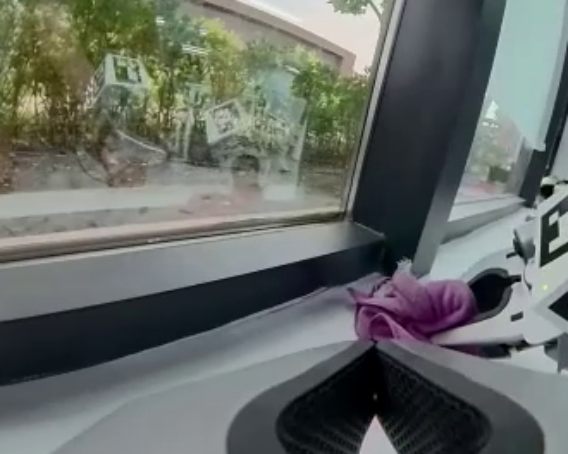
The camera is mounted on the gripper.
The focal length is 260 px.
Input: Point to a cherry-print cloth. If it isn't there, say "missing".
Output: missing
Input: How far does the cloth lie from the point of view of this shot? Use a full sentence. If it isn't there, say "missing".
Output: The photo places the cloth at a depth of 0.196 m.
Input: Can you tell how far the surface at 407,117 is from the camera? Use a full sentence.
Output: Along the camera's viewing axis, the surface at 407,117 is 0.267 m out.
